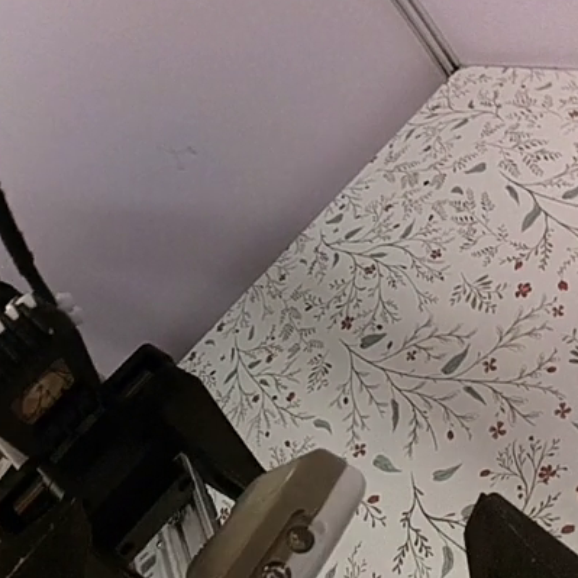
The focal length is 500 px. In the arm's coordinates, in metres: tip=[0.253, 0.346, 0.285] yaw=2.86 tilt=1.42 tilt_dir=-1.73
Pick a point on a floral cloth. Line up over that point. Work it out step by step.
Floral cloth: at (497, 319)
Going straight down, the gripper lands at: (276, 532)
Offset right in the picture ≈ 0.056 m
Offset up in the picture ≈ 0.268 m
Picture right, in the arm's axes = (cos(yaw), sin(yaw)) = (cos(2.86), sin(2.86)) = (-0.961, 0.278)
Picture up, in the arm's axes = (-sin(yaw), cos(yaw)) = (-0.278, -0.961)
Move = offset right × picture right + offset up × picture up = 0.056 × (-0.961, 0.278) + 0.268 × (-0.278, -0.961) = (-0.128, -0.242) m
Goal = tip + move = (0.253, 0.346) + (-0.128, -0.242) = (0.125, 0.104) m
Distance to move = √((-0.128)² + (-0.242)²) = 0.274 m
Lined up to begin with (within 0.02 m)? 0.274 ≥ 0.02, so no
